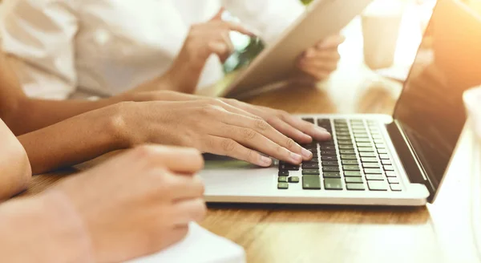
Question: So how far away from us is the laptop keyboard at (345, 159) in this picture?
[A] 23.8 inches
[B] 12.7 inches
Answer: [A]

